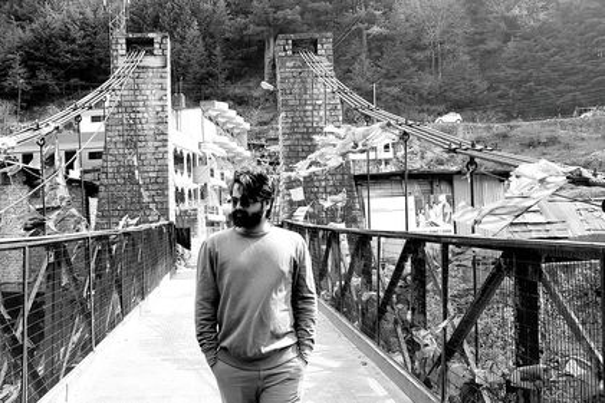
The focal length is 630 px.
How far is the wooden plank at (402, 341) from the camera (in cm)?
357.8
